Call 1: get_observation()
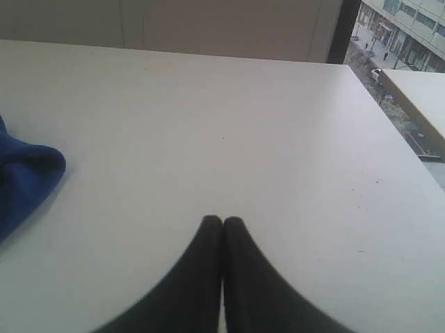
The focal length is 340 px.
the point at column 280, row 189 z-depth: 38.1 cm.
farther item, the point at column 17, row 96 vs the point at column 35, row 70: The point at column 35, row 70.
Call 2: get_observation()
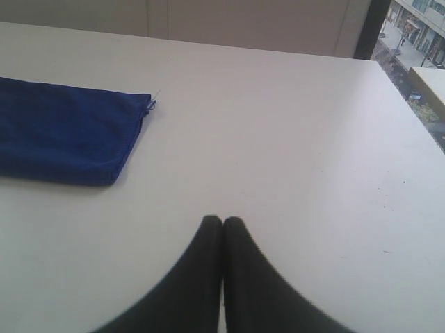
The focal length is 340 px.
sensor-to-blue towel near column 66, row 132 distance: 40.3 cm.
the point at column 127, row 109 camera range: 44.9 cm.
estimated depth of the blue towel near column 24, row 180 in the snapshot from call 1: 34.2 cm.
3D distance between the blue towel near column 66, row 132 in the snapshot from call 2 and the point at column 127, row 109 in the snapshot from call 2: 8.1 cm.
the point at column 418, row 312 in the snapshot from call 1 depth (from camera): 26.8 cm.
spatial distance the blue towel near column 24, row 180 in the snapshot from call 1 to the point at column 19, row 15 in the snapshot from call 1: 54.9 cm.
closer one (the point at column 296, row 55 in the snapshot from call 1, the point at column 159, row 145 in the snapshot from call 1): The point at column 159, row 145 in the snapshot from call 1.
